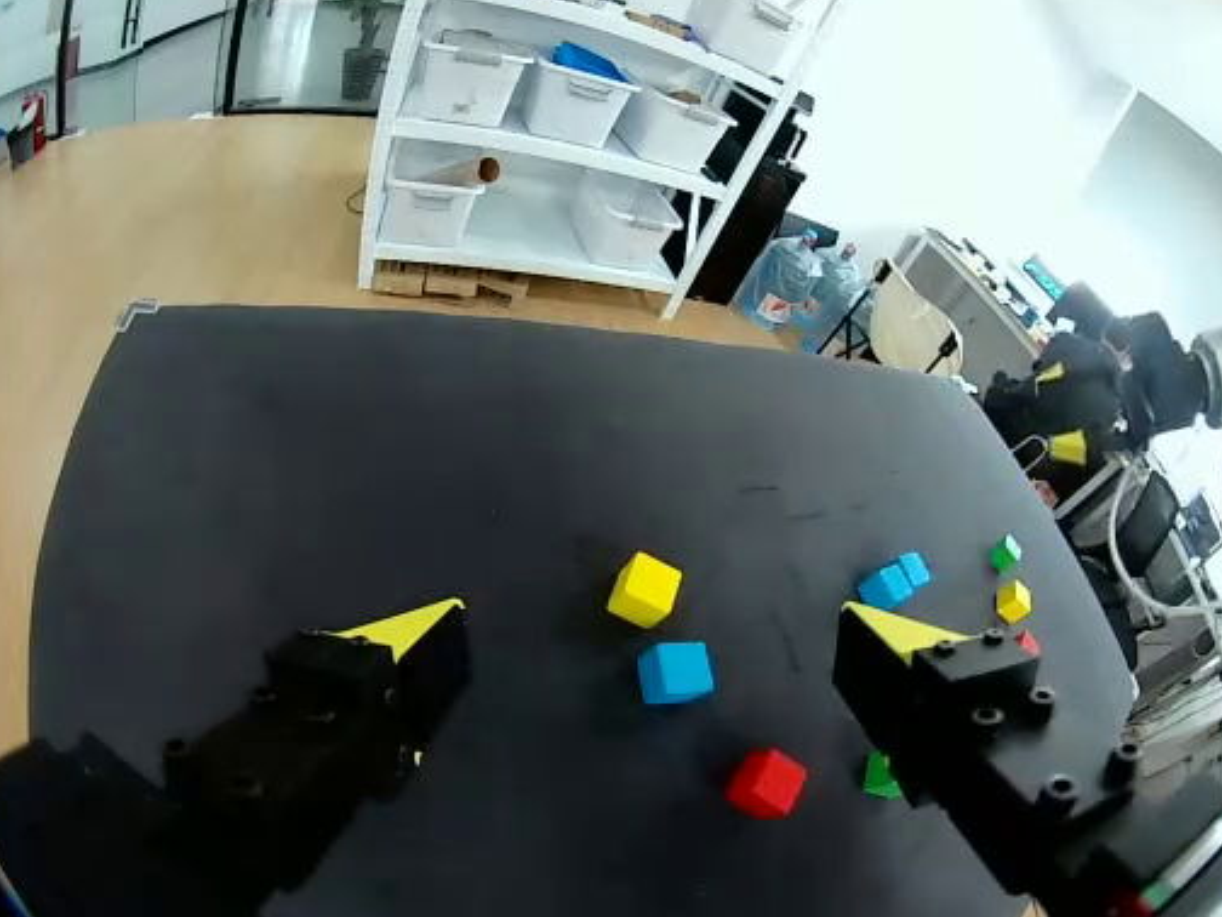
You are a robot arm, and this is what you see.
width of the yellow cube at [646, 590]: 36 millimeters
